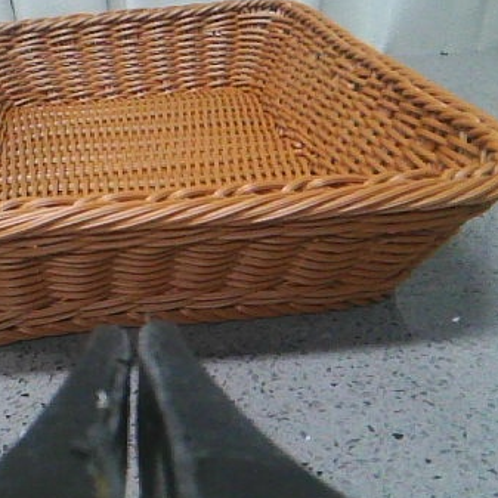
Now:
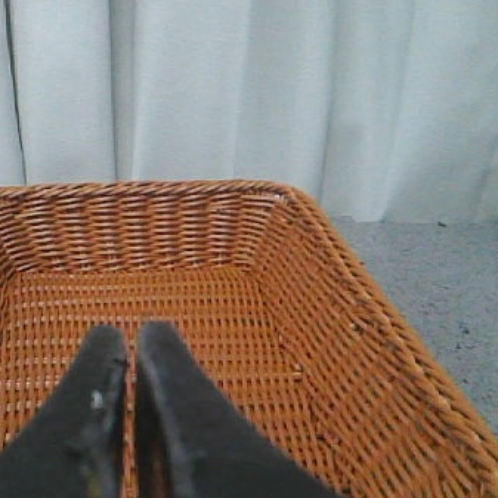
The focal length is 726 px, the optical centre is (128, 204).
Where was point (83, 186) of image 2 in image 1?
[75, 17]
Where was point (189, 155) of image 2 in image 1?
[184, 1]
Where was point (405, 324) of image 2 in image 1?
[405, 66]
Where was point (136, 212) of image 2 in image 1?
[130, 39]
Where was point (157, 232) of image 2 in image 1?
[153, 59]
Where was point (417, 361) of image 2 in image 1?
[417, 85]
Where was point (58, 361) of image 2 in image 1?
[58, 160]
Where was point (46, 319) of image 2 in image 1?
[45, 135]
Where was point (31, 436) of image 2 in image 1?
on the gripper
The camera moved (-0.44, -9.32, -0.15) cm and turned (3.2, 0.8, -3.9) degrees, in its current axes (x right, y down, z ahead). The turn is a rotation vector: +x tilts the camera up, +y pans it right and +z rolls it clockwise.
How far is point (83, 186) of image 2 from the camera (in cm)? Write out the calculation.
In image 1: (75, 17)
Lens distortion: small
Corrected for the turn = (75, 17) rotated by (-3.2, -0.8, 3.9) degrees = (77, 56)
Disparity in y = 56 - 186 = -130 px
Pixels from centre = 56 - 204 = -148 px
Depth = (focal length * move down - pixels from centre * move ahead) / disparity = (726 * (-9.32) - (-148) * (-0.15)) / (-130) = (-6766.32 - 22.2) / (-130) = -6788.52 / (-130) = 52.2 cm
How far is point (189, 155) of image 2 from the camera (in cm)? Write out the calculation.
In image 1: (184, 1)
Lens distortion: small
Corrected for the turn = (184, 1) rotated by (-3.2, -0.8, 3.9) degrees = (185, 48)
Disparity in y = 48 - 155 = -107 px
Pixels from centre = 48 - 204 = -156 px
Depth = (focal length * move down - pixels from centre * move ahead) / disparity = (726 * (-9.32) - (-156) * (-0.15)) / (-107) = (-6766.32 - 23.4) / (-107) = -6789.72 / (-107) = 63.5 cm
